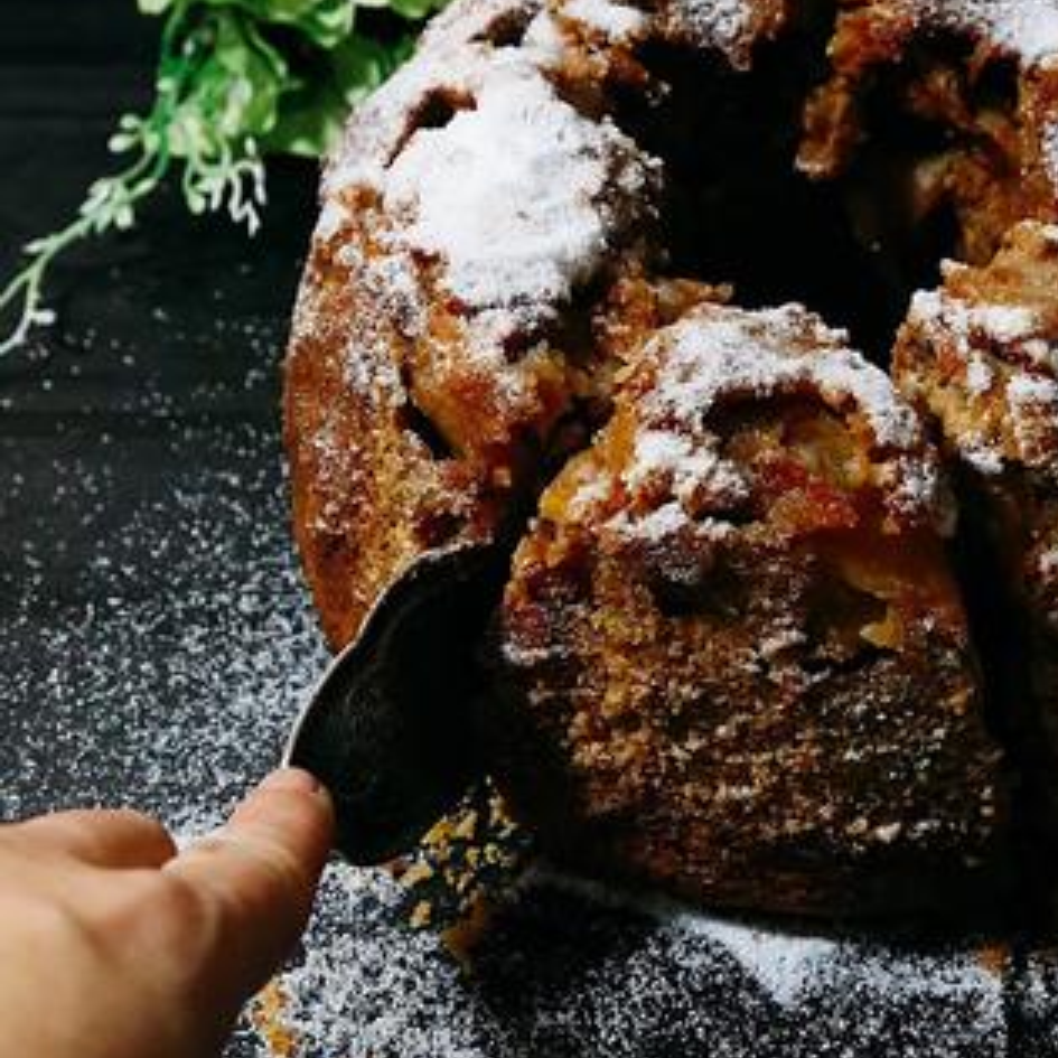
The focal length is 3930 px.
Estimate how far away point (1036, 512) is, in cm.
75.2
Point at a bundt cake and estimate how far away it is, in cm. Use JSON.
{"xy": [851, 381], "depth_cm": 75.1}
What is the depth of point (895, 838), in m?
0.762
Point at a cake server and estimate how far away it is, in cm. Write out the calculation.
Position in the image: (404, 703)
Edges: (347, 858), (465, 542)
Size in the image = √((465 - 347)² + (858 - 542)²) = 337 px
Physical size ≈ 6.5 cm
Distance = focal length × physical size / size in the image = 3930 × 6.5 / 337 = 75.8 cm
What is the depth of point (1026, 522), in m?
0.753
